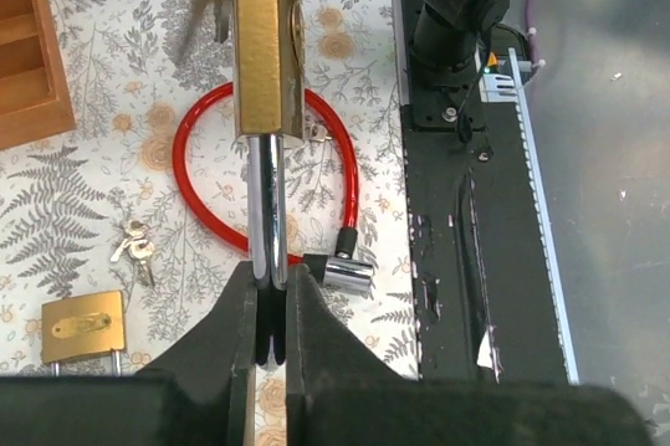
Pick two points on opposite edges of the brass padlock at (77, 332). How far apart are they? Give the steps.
True size ≈ 6.7 cm
Edges: (42, 332), (124, 332)
Apparent size = 124 - 42 = 82 px
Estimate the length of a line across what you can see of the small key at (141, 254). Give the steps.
True size ≈ 3.6 cm
Edges: (140, 278), (142, 238)
Apparent size = √((142 - 140)² + (278 - 238)²) = 40 px
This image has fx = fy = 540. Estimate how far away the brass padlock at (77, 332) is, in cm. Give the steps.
Depth = focal length · true size / apparent size = 540 · 6.7 / 82 = 44.1 cm
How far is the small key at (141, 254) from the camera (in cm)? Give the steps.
Depth = focal length · true size / apparent size = 540 · 3.6 / 40 = 48.6 cm
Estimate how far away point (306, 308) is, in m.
0.107
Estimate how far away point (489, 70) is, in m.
0.563
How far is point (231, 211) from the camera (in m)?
0.496
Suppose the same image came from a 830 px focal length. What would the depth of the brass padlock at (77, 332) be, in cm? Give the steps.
Depth = focal length · true size / apparent size = 830 · 6.7 / 82 = 67.8 cm
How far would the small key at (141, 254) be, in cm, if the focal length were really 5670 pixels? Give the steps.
Depth = focal length · true size / apparent size = 5670 · 3.6 / 40 = 510.3 cm
